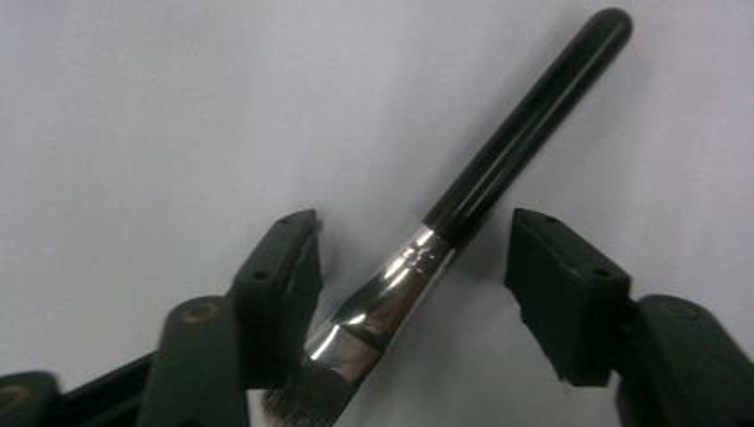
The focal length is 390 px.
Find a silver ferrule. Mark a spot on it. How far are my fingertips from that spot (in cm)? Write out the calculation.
Where the fingertips would meet: pixel (410, 239), depth ≈ 11.4 cm
Silver ferrule: pixel (347, 346), depth ≈ 9.4 cm
Ahead = object depth − fingertip depth = 9.4 − 11.4 = -2.0 cm
Right of the fingertips ≈ -1.7 cm
Down from the fingertips ≈ 2.5 cm
Total distance = √(ahead² + right² + down²) = √((-2.0)² + (-1.7)² + 2.5²) = 3.6 cm
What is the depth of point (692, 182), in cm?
10.9
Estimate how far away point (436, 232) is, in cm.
9.9
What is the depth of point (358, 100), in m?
0.11
